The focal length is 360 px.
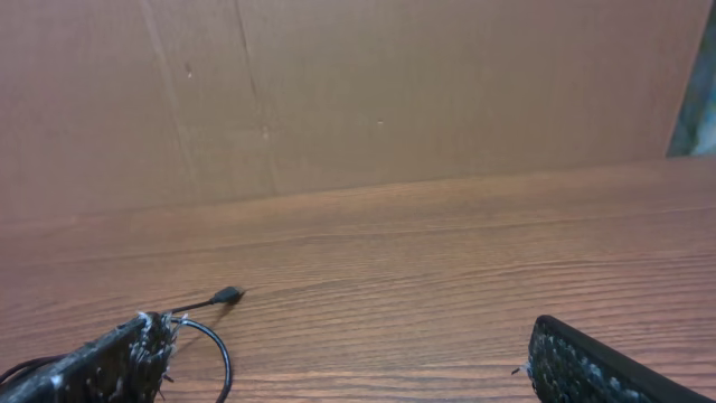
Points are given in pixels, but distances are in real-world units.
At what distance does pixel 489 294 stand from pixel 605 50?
0.44 meters

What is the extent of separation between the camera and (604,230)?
43.9 centimetres

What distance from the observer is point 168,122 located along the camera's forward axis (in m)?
0.61

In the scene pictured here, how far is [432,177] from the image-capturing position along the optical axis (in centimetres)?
63.8

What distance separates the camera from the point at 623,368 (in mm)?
65

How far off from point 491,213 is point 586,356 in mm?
460

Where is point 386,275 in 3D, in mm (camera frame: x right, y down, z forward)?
(36, 86, 411)

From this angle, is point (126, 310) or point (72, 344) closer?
point (72, 344)

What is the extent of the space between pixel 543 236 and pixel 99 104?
0.70 meters

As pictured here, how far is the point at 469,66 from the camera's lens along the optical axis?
1.833ft

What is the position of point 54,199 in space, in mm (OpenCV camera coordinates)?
(-566, 0, 677)

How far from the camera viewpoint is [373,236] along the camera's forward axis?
1.608 ft

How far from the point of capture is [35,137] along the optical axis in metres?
0.63

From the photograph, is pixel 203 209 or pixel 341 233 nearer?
pixel 341 233

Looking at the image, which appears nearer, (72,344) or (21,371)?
(21,371)

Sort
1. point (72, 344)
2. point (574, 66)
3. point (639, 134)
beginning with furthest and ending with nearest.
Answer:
point (639, 134) > point (574, 66) > point (72, 344)

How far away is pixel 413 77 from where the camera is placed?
1.863ft

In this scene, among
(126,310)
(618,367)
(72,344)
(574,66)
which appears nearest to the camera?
(618,367)

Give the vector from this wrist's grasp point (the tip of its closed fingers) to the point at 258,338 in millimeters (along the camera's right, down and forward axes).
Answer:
(-92, 98, 253)

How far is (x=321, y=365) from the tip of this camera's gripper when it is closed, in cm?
24.4

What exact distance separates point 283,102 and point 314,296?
33.6 cm

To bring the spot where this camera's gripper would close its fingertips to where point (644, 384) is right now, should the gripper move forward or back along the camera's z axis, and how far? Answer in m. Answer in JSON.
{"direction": "back", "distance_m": 0.035}

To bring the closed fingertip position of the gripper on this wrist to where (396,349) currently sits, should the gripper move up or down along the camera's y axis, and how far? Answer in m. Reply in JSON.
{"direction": "down", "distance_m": 0.096}

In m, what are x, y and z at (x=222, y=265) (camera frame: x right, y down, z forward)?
(-0.173, 0.086, 0.471)

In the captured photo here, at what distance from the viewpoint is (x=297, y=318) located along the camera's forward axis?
0.37 metres

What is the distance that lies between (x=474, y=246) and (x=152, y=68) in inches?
21.78

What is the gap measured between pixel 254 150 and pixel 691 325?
59.1cm
